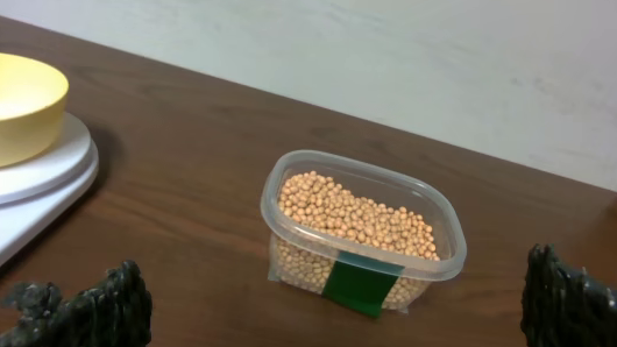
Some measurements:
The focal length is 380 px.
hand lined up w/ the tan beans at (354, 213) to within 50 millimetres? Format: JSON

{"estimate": false}

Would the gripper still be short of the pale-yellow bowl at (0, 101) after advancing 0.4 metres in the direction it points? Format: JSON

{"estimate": false}

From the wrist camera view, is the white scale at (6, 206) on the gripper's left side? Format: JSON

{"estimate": true}

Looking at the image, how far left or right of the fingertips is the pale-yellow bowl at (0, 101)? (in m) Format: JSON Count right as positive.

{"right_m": -0.28}

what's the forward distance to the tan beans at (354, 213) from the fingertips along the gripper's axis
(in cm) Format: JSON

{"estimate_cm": 20}

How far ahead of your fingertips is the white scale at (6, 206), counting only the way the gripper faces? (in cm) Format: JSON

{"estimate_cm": 15}

